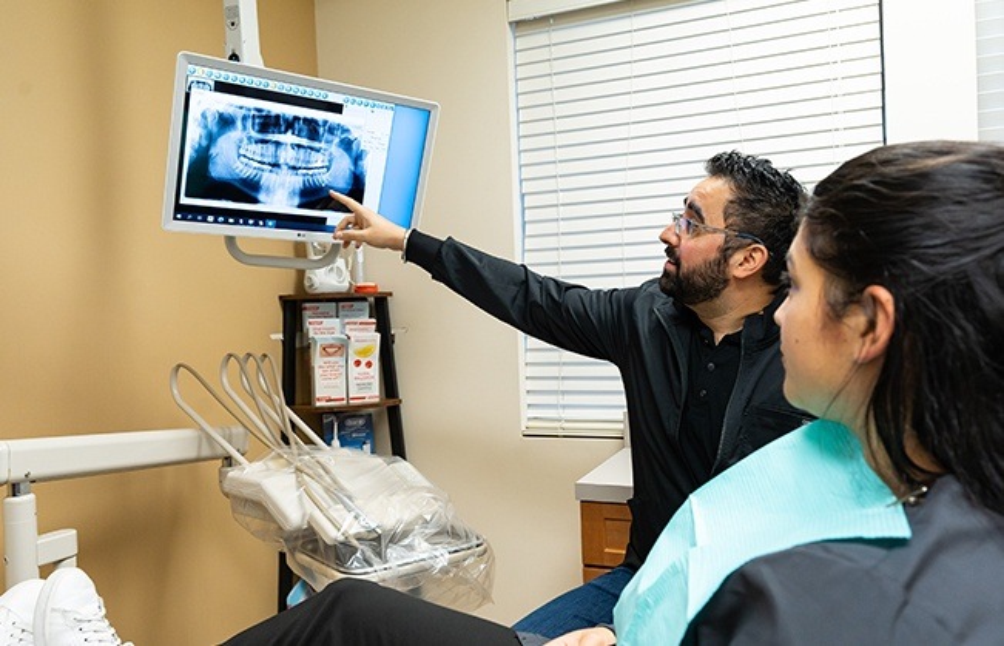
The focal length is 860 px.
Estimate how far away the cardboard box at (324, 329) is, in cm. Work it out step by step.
Edge pixels: (304, 329), (343, 326)
Real size ≈ 11.9 cm
Size in pixels = √((343 - 304)² + (329 - 326)²) = 39 px
Depth = focal length × real size / size in pixels = 860 × 11.9 / 39 = 262.4 cm
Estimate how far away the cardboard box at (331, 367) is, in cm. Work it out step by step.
Edge pixels: (329, 335), (329, 406)
Real size ≈ 21.6 cm
Size in pixels = 406 - 335 = 71 px
Depth = focal length × real size / size in pixels = 860 × 21.6 / 71 = 261.6 cm
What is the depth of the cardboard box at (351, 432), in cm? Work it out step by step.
Edge pixels: (322, 433), (374, 433)
Real size ≈ 17.0 cm
Size in pixels = 374 - 322 = 52 px
Depth = focal length × real size / size in pixels = 860 × 17.0 / 52 = 281.2 cm
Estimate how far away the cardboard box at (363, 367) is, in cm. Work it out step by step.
Edge pixels: (364, 331), (363, 403)
Real size ≈ 22.2 cm
Size in pixels = √((364 - 363)² + (403 - 331)²) = 72 px
Depth = focal length × real size / size in pixels = 860 × 22.2 / 72 = 265.2 cm
